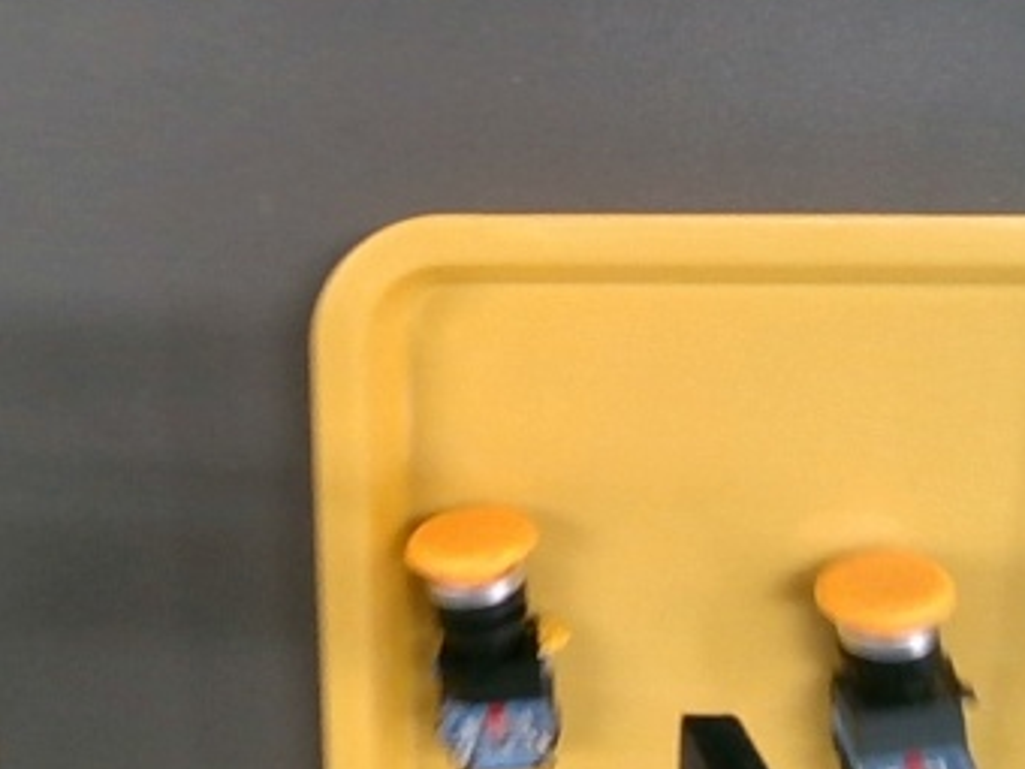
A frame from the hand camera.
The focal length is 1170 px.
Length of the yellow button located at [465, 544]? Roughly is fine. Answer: 4 cm
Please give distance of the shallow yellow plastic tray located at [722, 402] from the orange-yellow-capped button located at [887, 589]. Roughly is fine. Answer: 7 cm
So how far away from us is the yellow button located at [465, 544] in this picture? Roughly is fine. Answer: 35 cm
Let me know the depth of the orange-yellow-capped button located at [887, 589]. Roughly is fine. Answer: 34 cm
